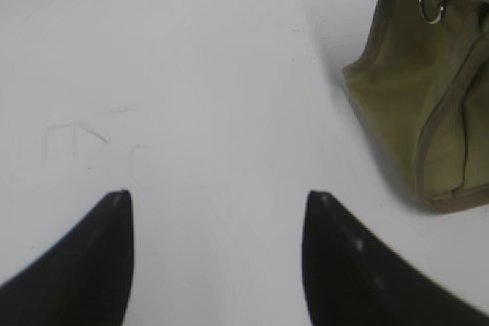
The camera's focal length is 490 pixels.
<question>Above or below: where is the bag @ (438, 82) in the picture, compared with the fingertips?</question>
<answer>In the picture, the bag @ (438, 82) is above the fingertips.</answer>
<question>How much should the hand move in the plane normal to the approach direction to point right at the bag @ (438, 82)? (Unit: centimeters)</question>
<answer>It's 13.9 cm to the right and 2.6 cm down in the gripper's frame.</answer>
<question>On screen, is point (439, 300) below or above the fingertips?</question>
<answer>Point (439, 300) appears below the fingertips in the photo.</answer>
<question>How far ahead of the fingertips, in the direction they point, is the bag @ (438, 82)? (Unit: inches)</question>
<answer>Approx. 7.5 in.</answer>
